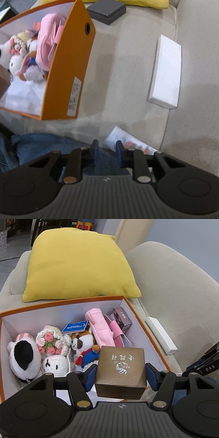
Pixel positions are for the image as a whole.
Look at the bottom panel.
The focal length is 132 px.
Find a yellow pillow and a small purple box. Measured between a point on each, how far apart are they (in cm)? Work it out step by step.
Yellow pillow: at (79, 265), depth ≈ 37.0 cm
Small purple box: at (122, 319), depth ≈ 29.7 cm
Difference in the image plane ≈ 23.3 cm
Depth difference = 37.0 − 29.7 = 7.3 cm
Straight-line distance = √(difference in the image plane² + depth difference²) = √(23.3² + 7.3²) = 24.4 cm
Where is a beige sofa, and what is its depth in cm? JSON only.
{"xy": [182, 288], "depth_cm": 41.6}
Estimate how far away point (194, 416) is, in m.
0.046
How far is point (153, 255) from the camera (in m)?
0.530
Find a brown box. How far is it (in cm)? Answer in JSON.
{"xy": [121, 372], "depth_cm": 12.5}
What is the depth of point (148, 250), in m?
0.553
